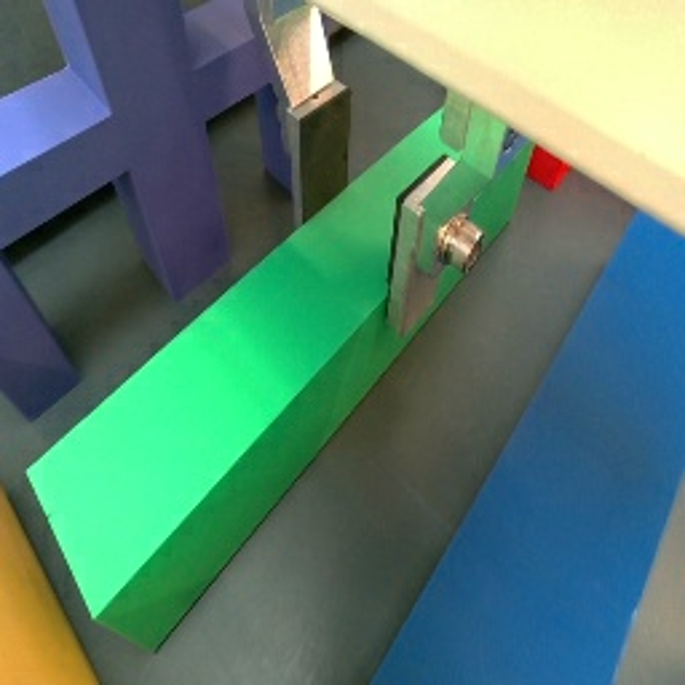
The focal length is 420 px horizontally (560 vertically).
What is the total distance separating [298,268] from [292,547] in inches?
2.63

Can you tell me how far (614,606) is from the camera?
92 millimetres

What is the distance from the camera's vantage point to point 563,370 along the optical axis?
0.120 m

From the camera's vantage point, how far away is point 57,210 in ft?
0.417

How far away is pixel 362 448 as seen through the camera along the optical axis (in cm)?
14.9

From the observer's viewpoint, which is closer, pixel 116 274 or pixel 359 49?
pixel 116 274

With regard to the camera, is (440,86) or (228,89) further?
(440,86)

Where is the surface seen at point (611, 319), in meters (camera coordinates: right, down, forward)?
(0.086, -0.006, 0.129)

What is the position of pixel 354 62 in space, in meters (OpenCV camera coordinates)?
(0.013, -0.141, 0.277)

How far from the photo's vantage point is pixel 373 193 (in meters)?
0.153

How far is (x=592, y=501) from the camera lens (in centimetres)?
10.2

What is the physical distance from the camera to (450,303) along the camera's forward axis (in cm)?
18.0

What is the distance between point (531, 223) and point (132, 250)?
0.192 m

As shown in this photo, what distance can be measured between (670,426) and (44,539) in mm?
189

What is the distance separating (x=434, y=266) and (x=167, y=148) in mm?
98

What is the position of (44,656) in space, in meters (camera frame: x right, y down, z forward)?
(-0.068, 0.054, 0.097)

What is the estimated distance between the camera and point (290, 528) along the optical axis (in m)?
0.136

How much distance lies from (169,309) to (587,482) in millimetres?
158

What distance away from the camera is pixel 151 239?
162mm

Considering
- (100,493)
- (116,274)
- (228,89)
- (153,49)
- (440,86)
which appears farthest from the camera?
(440,86)

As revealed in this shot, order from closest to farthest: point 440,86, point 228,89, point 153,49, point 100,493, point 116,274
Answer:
point 100,493
point 153,49
point 228,89
point 116,274
point 440,86

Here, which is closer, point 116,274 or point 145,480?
point 145,480

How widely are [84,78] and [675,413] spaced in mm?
192
